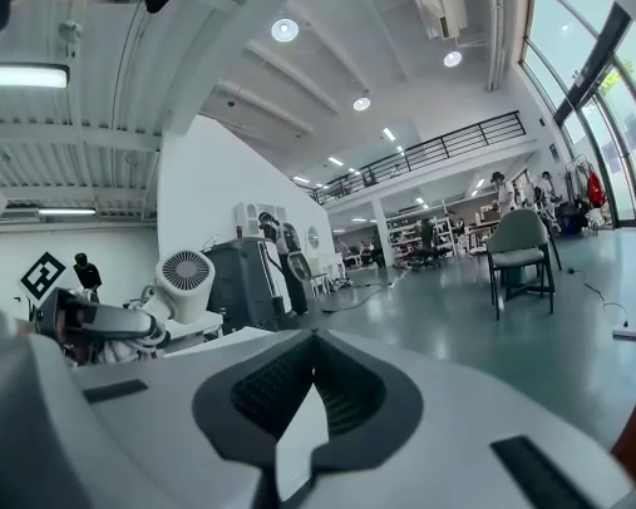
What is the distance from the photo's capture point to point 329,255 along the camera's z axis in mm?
4362

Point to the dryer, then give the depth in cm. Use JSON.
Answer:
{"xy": [183, 278], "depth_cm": 19.8}

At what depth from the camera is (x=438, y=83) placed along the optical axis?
158.13 inches

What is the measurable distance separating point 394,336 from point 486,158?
5.65m

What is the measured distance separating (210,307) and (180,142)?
1.81 meters

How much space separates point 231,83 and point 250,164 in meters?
3.69

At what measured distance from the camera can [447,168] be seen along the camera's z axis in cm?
448.6

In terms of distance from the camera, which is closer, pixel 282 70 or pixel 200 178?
pixel 200 178

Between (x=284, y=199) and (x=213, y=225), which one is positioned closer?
(x=213, y=225)

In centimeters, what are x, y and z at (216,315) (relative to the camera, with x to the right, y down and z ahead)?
(-64.8, 39.8, 111.4)

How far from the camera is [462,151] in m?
4.25

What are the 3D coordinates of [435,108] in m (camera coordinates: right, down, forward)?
(3.820, -4.617, 4.448)

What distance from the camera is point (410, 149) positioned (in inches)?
205.54

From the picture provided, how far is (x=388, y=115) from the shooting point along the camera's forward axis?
5401 millimetres

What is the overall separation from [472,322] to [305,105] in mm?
7482

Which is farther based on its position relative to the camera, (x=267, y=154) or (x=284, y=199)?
(x=267, y=154)

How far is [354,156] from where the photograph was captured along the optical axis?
7.84 m

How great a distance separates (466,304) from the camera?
5.220ft
